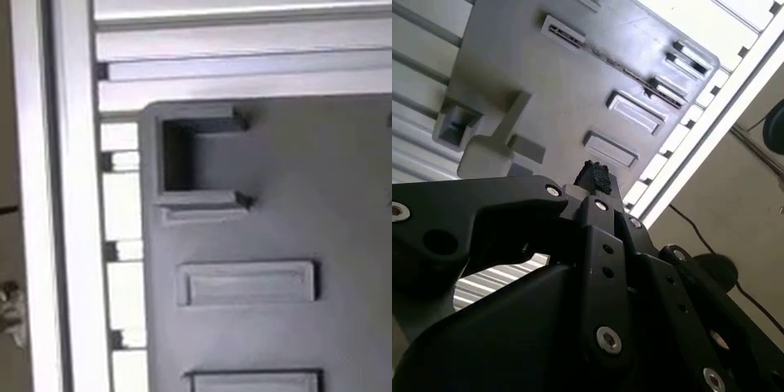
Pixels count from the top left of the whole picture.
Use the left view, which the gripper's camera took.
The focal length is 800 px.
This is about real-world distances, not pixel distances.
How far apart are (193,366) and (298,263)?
6.5 cm

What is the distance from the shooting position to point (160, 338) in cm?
34.9

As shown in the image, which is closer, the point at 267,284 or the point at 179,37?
the point at 267,284

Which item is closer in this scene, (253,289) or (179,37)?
(253,289)

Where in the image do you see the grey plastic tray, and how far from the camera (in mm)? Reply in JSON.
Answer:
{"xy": [376, 348], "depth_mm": 332}

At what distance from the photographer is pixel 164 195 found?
31.7 centimetres

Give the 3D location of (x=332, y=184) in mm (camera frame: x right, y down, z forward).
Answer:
(58, -5, 341)

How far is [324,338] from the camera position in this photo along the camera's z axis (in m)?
0.337

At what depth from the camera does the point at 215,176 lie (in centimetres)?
35.2

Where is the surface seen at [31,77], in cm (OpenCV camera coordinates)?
(-7.1, -5.1, 37.8)

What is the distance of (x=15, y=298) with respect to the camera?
880 mm

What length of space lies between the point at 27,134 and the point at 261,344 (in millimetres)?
140

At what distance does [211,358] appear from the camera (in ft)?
1.130

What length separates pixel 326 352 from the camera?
336 millimetres

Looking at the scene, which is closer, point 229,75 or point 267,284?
point 267,284

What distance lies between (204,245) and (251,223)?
0.022m

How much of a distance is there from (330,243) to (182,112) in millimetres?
83

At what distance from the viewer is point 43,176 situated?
0.374 meters
